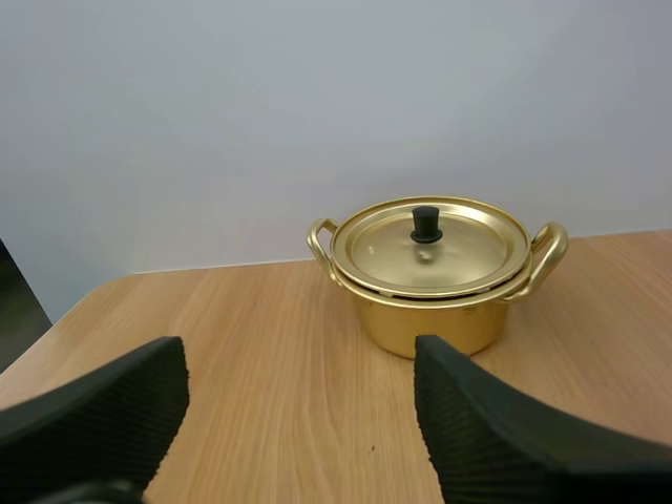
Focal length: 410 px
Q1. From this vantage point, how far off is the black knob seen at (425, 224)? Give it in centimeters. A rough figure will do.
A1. Looks like 34cm.

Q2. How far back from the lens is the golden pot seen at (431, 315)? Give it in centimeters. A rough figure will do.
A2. Somewhere near 29cm.

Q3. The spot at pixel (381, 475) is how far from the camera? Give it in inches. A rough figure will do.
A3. Estimated at 10in.

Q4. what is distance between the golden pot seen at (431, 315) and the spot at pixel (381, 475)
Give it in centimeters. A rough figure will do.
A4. Around 11cm.

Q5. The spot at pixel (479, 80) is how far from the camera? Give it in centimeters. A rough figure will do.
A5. I'd say 41cm.

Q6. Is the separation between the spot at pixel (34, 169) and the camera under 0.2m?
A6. no

